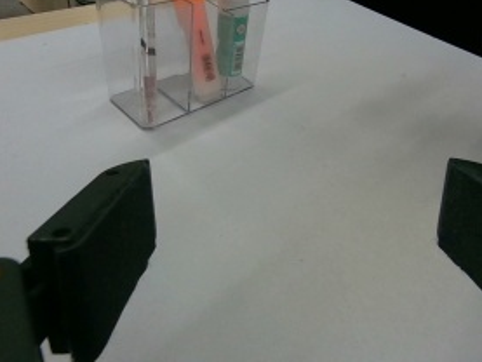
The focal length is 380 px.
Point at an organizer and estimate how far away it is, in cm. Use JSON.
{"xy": [160, 68], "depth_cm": 27.3}
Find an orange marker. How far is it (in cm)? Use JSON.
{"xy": [202, 54], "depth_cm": 29.6}
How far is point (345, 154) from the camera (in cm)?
32.1
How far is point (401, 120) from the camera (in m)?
0.38
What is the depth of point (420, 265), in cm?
24.6
